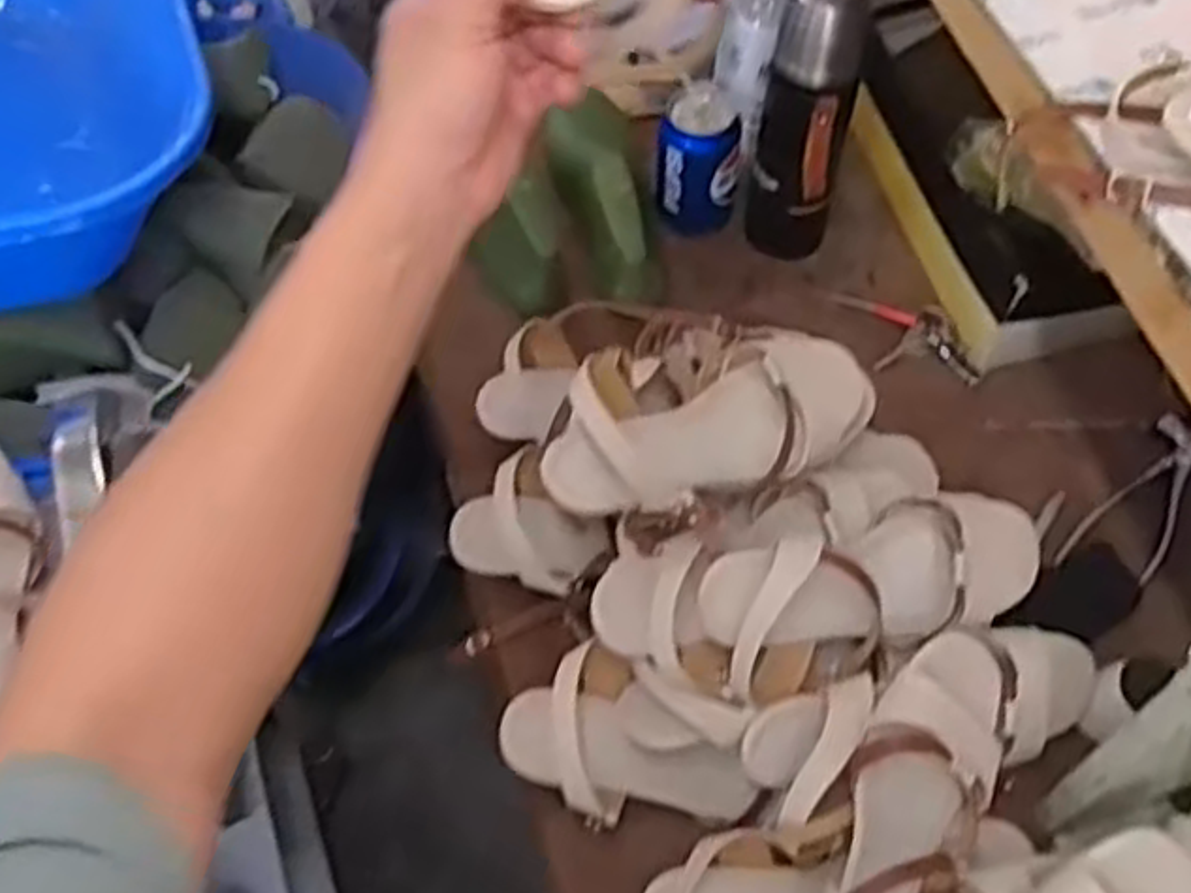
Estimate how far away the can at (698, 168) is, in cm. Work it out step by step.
Edge pixels: (700, 79), (700, 236)
Actual span ≈ 12.9 cm
Span in pixels = 236 − 79 = 157 px
Focal length ≈ 1170 px
Depth = focal length × actual span / span in pixels = 1170 × 12.9 / 157 = 96.1 cm
